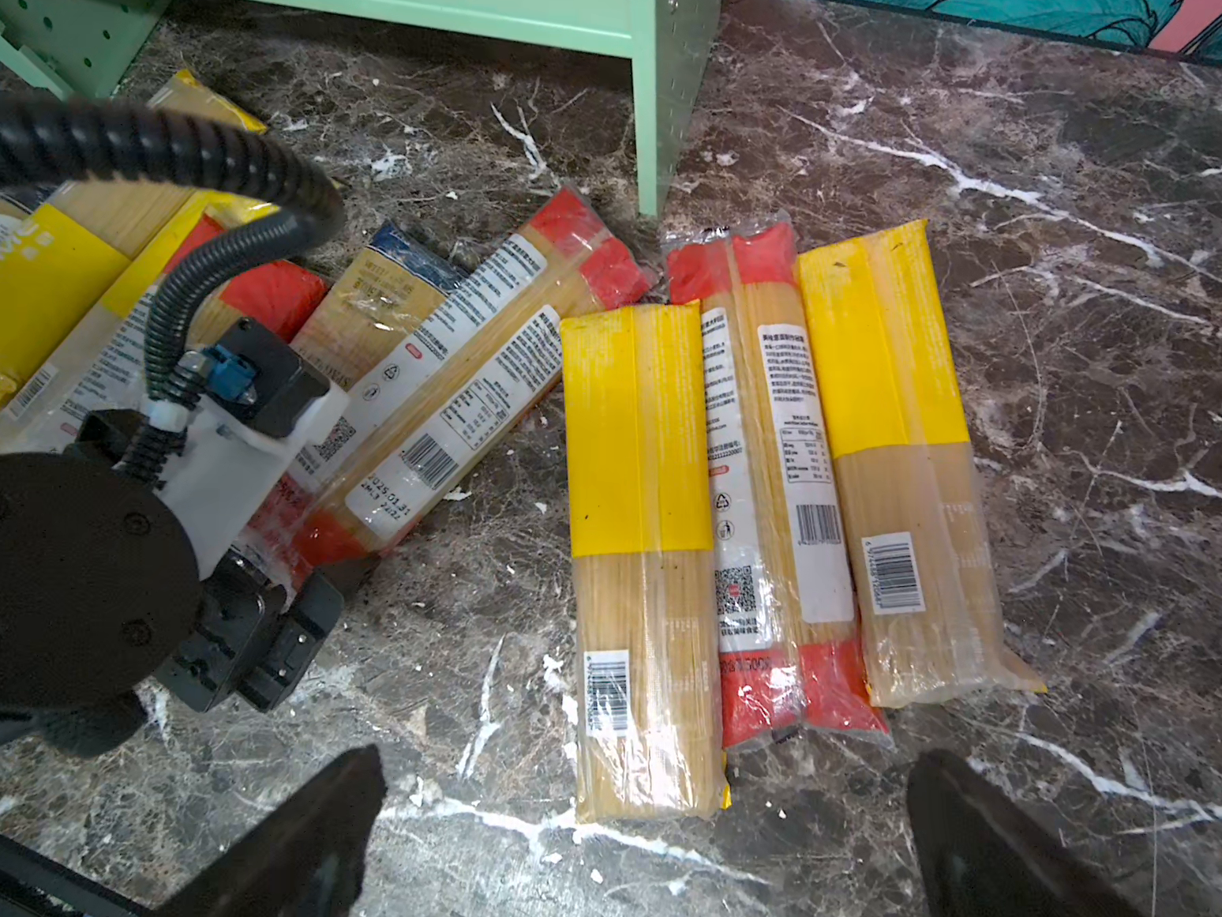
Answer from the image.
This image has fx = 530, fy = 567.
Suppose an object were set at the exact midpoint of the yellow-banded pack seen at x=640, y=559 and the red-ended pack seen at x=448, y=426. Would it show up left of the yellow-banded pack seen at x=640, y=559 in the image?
Yes
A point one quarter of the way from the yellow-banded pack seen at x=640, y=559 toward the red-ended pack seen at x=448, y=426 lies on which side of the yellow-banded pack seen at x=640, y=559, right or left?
Left
